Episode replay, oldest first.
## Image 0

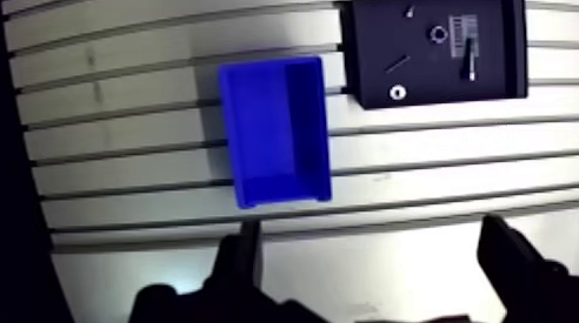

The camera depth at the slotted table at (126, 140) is 530 mm.
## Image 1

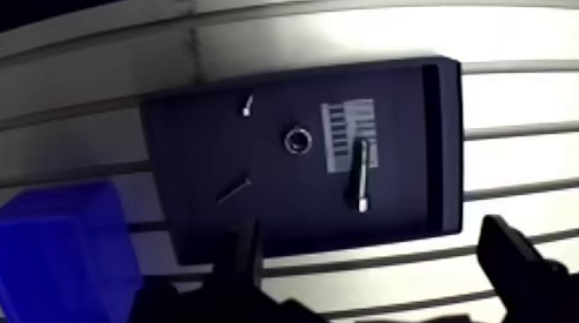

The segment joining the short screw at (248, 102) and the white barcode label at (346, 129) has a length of 69 mm.
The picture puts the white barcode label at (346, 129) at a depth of 310 mm.
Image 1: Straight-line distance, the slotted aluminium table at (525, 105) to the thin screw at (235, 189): 227 mm.
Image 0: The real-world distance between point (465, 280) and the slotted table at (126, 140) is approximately 491 mm.
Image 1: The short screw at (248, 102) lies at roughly 300 mm from the camera.
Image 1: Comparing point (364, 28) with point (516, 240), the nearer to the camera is point (516, 240).
